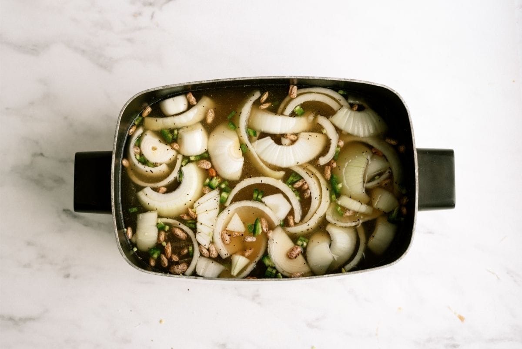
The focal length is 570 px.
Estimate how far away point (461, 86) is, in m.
0.70
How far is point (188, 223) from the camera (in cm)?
61.5
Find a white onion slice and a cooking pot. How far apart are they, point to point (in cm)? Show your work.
White onion slice: pixel (247, 141), depth ≈ 61.7 cm
Cooking pot: pixel (384, 99), depth ≈ 61.6 cm
Offset in the image plane ≈ 15.4 cm
Depth offset = 61.7 − 61.6 = 0.1 cm
Straight-line distance = √(offset in the image plane² + depth offset²) = √(15.4² + 0.1²) = 15.4 cm
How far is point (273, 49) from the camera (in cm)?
68.2
